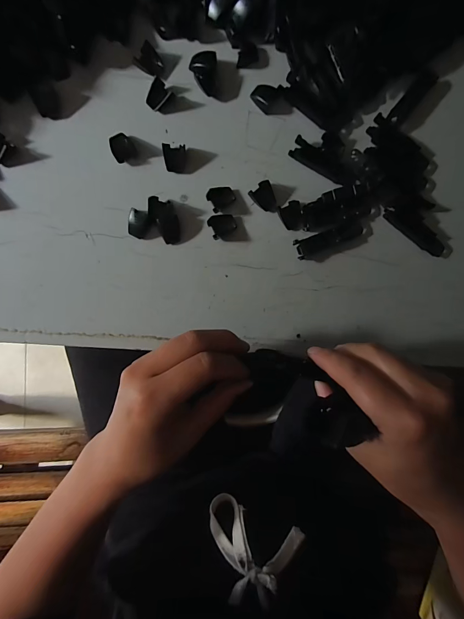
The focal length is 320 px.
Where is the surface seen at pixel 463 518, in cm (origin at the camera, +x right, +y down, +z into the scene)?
(14.8, 13.4, 20.3)

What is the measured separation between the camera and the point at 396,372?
0.20 meters

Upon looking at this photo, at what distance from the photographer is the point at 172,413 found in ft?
0.62

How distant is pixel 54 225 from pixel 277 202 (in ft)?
0.64

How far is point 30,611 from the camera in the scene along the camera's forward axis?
235 mm

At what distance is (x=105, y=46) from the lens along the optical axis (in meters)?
0.27

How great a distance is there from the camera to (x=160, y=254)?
277mm

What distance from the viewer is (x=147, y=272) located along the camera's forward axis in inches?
10.83

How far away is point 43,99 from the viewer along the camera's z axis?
0.870 ft

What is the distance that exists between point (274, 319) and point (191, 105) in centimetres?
20.3

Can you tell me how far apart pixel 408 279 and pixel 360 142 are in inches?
5.24

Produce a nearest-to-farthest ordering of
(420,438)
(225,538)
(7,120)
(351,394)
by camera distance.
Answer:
(420,438) < (351,394) < (7,120) < (225,538)

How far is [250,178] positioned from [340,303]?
0.14 metres

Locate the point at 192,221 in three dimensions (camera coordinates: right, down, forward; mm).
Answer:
(-35, -78, 279)

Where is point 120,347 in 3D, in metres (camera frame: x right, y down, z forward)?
(-0.098, 0.033, 0.278)

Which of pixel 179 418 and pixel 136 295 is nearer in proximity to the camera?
pixel 179 418

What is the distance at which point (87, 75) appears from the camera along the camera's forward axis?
27.0 centimetres

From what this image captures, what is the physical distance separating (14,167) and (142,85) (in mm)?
130

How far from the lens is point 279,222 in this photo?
28.4 centimetres

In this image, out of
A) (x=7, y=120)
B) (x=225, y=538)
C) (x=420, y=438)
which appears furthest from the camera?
(x=225, y=538)

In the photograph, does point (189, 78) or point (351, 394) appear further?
point (189, 78)

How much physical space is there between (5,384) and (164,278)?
0.79m

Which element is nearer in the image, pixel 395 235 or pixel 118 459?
pixel 118 459
